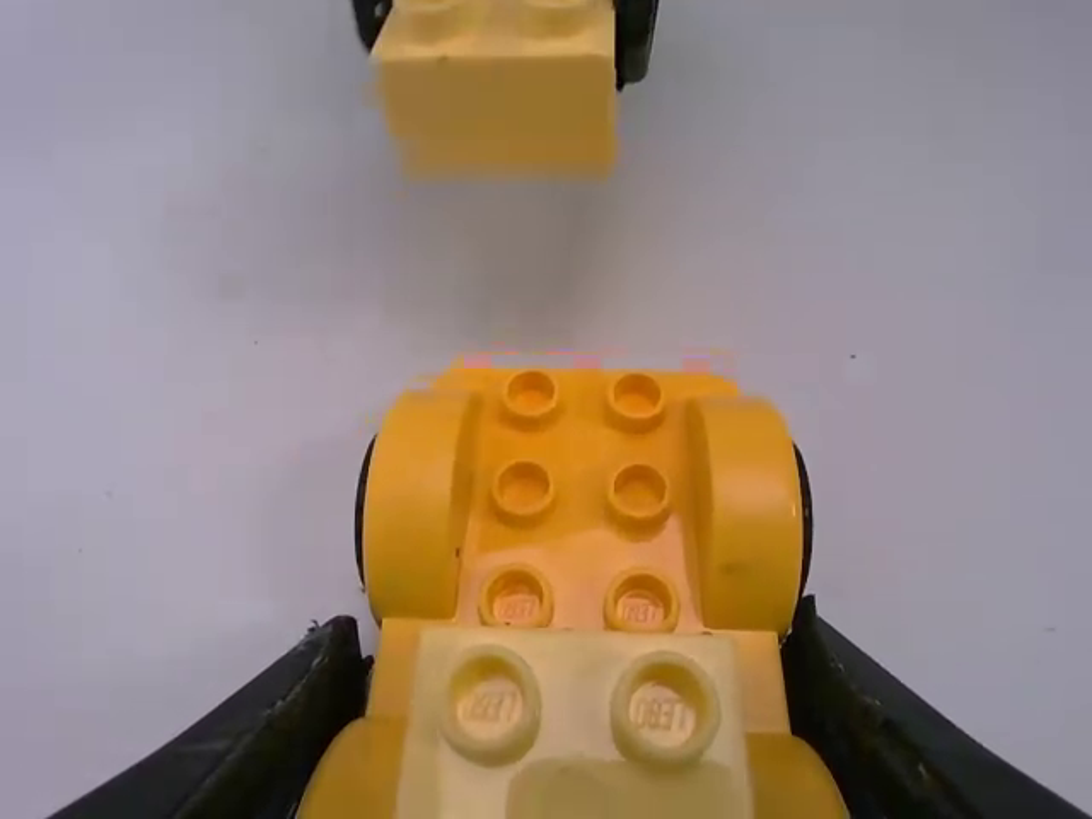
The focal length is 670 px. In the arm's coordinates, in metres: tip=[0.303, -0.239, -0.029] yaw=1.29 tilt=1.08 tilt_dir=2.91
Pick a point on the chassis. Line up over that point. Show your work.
Chassis: pixel (577, 441)
Spot straight below the gripper: (564, 657)
Offset right in the picture: about 0.003 m
Offset up in the picture: about 0.028 m
Picture right, in the arm's axes = (cos(yaw), sin(yaw)) = (cos(1.29), sin(1.29)) = (0.277, 0.961)
Picture up, in the arm's axes = (-sin(yaw), cos(yaw)) = (-0.961, 0.277)
Move = offset right * picture right + offset up * picture up = 0.003 * (0.277, 0.961) + 0.028 * (-0.961, 0.277) = (-0.026, 0.011) m
Target = tip + move = (0.303, -0.239) + (-0.026, 0.011) = (0.277, -0.228) m
Distance to move = sqrt((-0.026)^2 + 0.011^2) = 0.028 m
Lined up already (within 0.02 m)? 0.028 >= 0.02, so no
